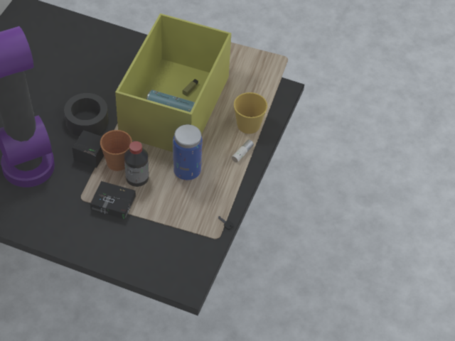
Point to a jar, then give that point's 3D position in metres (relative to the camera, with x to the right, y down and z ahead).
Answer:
(187, 152), at (-0.097, -0.044, 2.378)

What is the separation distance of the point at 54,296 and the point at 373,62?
1.50m

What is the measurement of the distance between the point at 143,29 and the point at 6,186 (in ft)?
4.75

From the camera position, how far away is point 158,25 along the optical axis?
259.5 centimetres

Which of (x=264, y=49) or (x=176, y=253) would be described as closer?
(x=176, y=253)

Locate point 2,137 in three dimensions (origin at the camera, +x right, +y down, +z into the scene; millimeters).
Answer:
(-536, -79, 2340)

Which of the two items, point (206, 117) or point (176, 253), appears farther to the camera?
point (206, 117)

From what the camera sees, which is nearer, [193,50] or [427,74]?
[193,50]

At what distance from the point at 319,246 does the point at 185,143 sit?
96.7 cm

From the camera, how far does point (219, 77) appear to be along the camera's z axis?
2.58m

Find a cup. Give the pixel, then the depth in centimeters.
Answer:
(115,148), 249.8 centimeters

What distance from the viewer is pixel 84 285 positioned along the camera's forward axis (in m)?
3.06

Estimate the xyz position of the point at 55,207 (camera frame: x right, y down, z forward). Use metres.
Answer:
(-0.422, 0.090, 2.411)

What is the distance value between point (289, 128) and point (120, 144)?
1113mm

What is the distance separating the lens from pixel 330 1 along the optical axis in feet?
12.76

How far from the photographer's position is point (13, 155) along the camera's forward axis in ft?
7.70

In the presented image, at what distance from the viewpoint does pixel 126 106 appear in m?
2.45

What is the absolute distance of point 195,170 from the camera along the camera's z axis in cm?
244.6

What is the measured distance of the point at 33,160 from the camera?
241.2 centimetres
